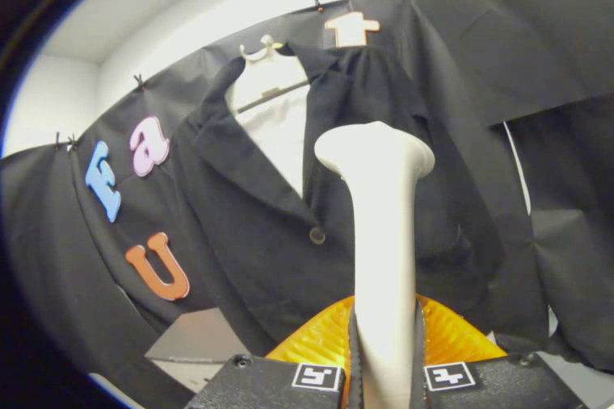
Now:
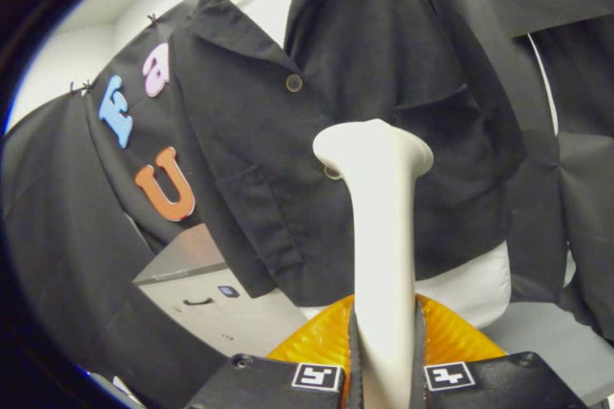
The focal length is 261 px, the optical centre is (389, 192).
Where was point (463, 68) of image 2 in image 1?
[460, 203]
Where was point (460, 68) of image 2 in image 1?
[458, 204]
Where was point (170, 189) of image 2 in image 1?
[162, 271]
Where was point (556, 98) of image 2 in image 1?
[528, 180]
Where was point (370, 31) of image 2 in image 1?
hidden
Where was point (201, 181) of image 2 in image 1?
[227, 303]
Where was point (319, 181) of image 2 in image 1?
hidden
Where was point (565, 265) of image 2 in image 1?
[548, 320]
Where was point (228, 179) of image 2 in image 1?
[257, 306]
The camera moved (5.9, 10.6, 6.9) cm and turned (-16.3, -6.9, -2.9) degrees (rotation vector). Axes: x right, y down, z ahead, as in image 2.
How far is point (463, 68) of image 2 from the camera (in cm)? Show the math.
Same point in image 1: (460, 203)
Lens distortion: too large to triangulate
Estimated depth ≈ 29.8 cm
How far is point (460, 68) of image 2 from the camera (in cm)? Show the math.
Same point in image 1: (458, 204)
Lens distortion: too large to triangulate
Estimated depth ≈ 29.3 cm
